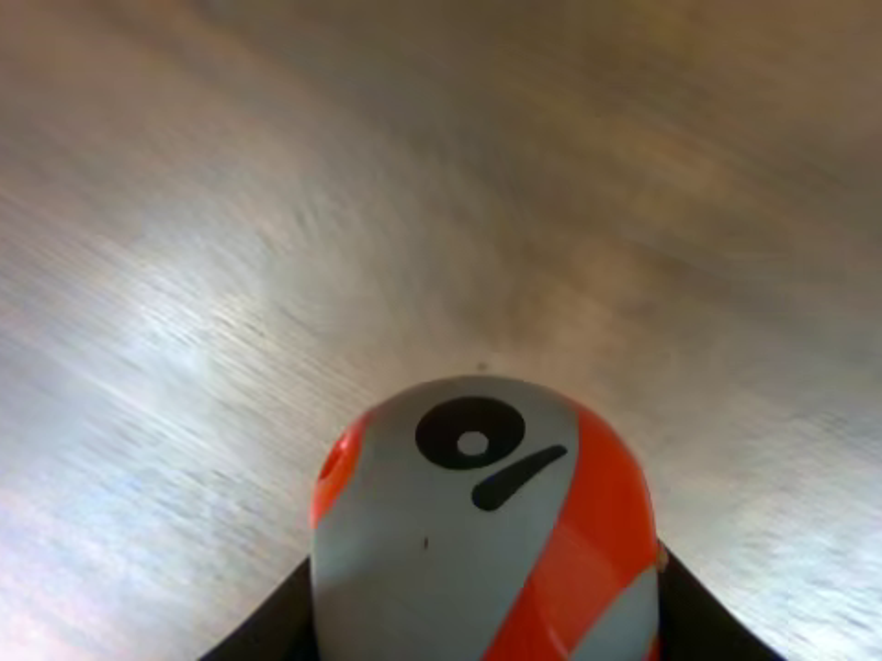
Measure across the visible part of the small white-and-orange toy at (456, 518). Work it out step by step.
Actual size ≈ 4.3 cm
Edge pixels: (311, 518), (653, 518)
Apparent size = 653 − 311 = 342 px
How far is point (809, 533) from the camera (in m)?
0.13
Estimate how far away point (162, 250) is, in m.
0.15
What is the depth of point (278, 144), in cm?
13.1
